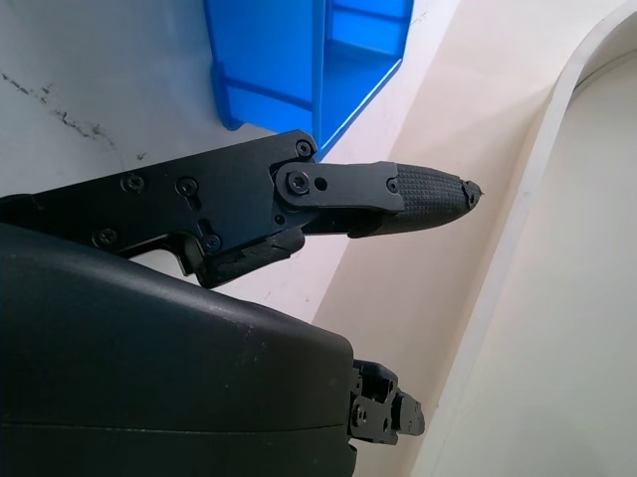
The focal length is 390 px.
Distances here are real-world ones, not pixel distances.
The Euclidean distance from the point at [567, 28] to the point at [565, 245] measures 399 mm.
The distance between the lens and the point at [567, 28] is 709 mm.
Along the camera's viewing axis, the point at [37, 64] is 128 mm out.
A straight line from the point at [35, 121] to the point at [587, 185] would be 814 mm long.
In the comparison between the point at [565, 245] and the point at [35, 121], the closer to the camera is the point at [35, 121].
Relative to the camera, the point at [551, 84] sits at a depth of 705 mm.
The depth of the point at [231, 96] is 214 mm.
